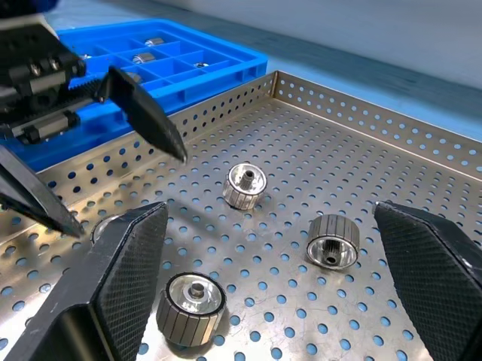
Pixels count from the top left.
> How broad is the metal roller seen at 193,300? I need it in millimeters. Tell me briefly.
Maybe 34 mm.
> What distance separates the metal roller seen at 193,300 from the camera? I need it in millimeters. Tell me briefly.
Close to 161 mm.
